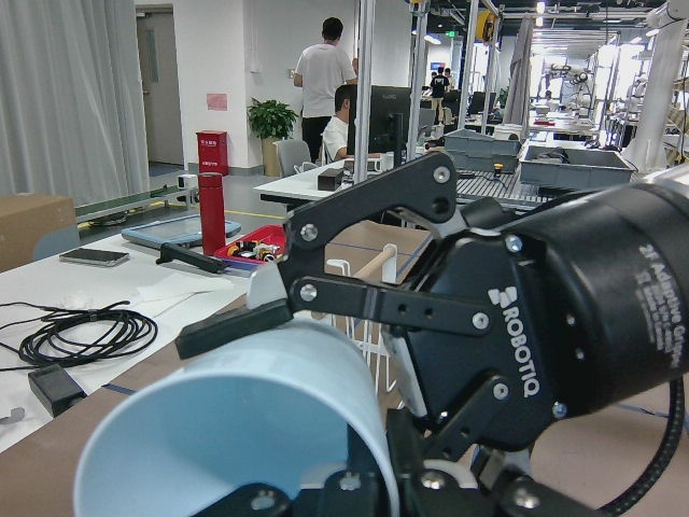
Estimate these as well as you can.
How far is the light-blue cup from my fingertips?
2.2 in.

